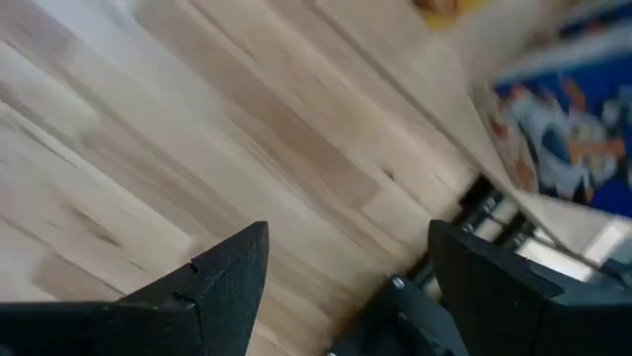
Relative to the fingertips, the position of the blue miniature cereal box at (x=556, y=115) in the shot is higher.
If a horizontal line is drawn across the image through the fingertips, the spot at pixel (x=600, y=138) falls above it.
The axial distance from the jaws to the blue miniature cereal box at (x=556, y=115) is 0.046 m.
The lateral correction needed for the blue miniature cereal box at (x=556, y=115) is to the right.
